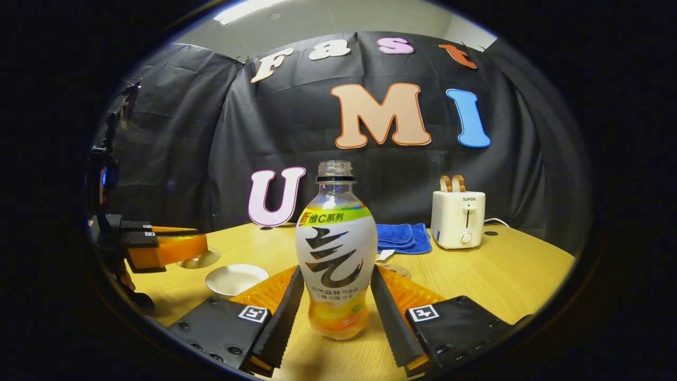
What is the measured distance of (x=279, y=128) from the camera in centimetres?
77.7

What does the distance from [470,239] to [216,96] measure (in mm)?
1457

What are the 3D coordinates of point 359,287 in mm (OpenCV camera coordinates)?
(17, 81, 113)

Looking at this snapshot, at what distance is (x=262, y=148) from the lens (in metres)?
0.823

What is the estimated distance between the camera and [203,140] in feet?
2.300

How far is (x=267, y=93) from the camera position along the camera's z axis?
75.6 cm

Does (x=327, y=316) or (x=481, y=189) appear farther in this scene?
(x=481, y=189)

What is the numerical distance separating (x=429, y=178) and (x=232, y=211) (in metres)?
0.990

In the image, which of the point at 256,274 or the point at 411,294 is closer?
the point at 411,294

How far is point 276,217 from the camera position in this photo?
74.9 centimetres

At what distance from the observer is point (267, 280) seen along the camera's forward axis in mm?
111

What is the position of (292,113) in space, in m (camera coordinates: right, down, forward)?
(-0.229, -0.460, 0.734)

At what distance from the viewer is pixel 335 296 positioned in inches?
4.29

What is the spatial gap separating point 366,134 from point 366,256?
644mm

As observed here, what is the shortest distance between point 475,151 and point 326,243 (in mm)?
787

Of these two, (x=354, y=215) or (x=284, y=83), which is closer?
(x=354, y=215)

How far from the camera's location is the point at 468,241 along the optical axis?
0.321 meters

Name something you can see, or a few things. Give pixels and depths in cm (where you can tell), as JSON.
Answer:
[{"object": "open white teacup", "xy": [236, 279]}, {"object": "uncapped water bottle", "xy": [336, 254]}, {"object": "lid", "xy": [198, 258]}, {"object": "coaster", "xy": [395, 271]}, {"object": "toaster", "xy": [457, 219], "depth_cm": 34.4}]
